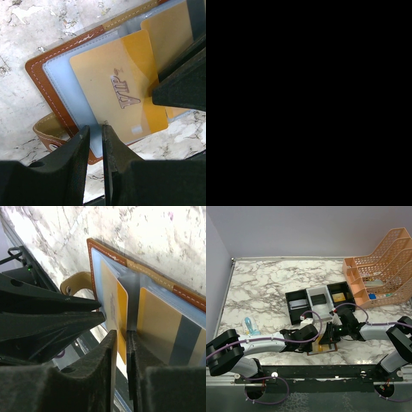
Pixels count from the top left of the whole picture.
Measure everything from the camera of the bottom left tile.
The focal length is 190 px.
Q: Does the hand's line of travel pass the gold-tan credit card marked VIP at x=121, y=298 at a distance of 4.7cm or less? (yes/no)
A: Yes.
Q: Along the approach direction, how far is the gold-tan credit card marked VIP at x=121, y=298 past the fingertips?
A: Around 0.6in to go.
